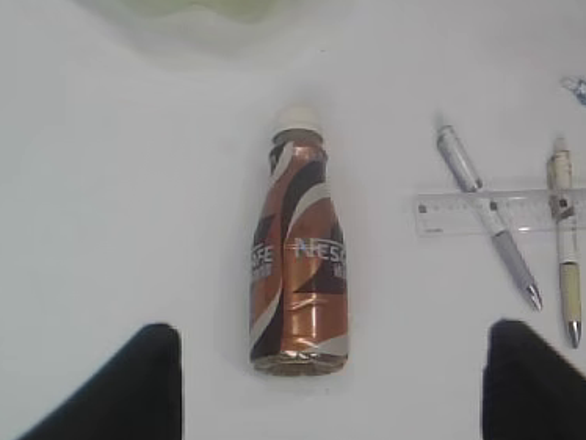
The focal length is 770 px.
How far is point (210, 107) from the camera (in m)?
0.525
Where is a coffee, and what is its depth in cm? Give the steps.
Position in the image: (300, 256)
Edges: (253, 241), (343, 241)
Size in pixels = 343 - 253 = 90 px
True size ≈ 5.3 cm
Distance = focal length × true size / size in pixels = 770 × 5.3 / 90 = 45.3 cm
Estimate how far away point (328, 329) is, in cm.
42.5
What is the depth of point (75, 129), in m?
0.504
